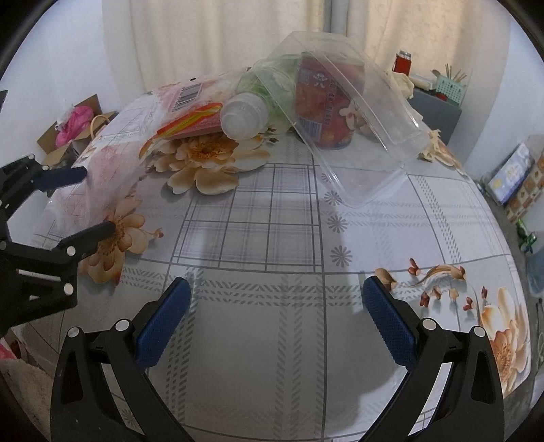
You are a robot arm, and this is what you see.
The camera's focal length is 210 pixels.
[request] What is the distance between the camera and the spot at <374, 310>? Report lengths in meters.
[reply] 0.097 m
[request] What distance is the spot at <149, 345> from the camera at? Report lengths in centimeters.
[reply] 6.1 cm
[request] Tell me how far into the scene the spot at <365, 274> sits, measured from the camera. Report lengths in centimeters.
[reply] 12.8 cm
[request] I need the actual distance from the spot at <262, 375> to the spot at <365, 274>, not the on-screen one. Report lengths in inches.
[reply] 3.5 in
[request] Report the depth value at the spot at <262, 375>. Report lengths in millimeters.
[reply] 92 mm
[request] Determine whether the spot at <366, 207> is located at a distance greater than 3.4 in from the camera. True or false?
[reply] true
